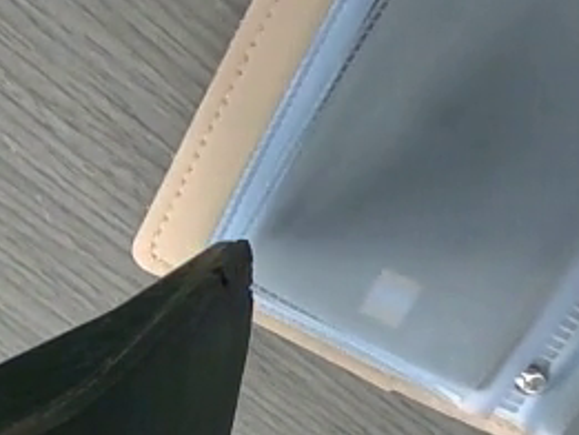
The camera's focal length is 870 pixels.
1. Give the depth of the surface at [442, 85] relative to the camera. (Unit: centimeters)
15.2 centimeters.
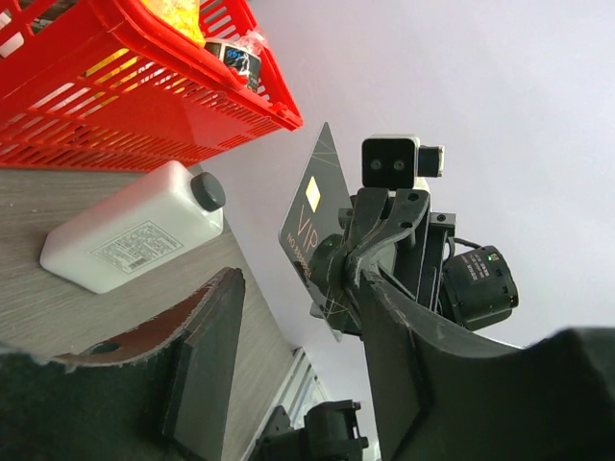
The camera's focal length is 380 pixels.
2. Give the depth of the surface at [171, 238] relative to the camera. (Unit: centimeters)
35.1 centimeters.
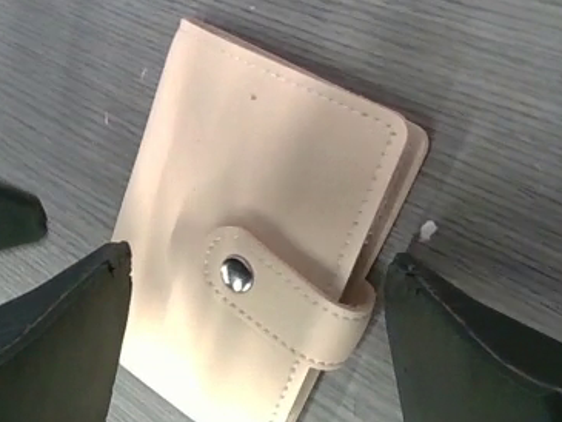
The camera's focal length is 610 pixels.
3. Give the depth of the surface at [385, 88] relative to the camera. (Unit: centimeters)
15.1 centimeters.
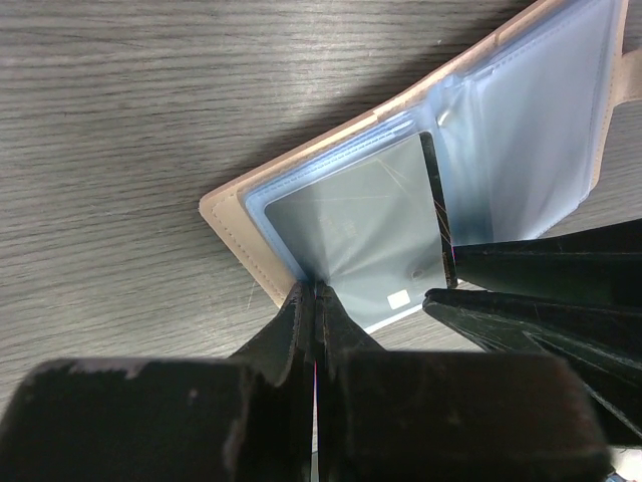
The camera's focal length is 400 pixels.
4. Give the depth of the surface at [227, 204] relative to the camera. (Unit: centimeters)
11.8 centimeters.
